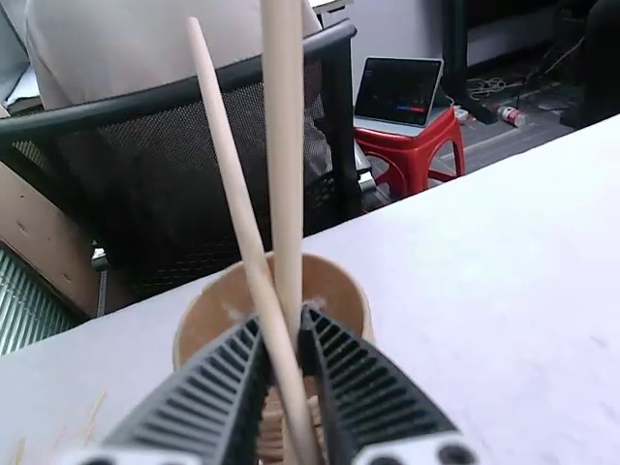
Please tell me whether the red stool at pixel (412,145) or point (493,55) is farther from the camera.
point (493,55)
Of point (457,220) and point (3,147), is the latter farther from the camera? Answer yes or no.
yes
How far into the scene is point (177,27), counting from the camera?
575 mm
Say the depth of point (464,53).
2152 mm
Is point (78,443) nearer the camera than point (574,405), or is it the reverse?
point (574,405)
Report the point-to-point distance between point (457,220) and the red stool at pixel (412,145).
839 mm
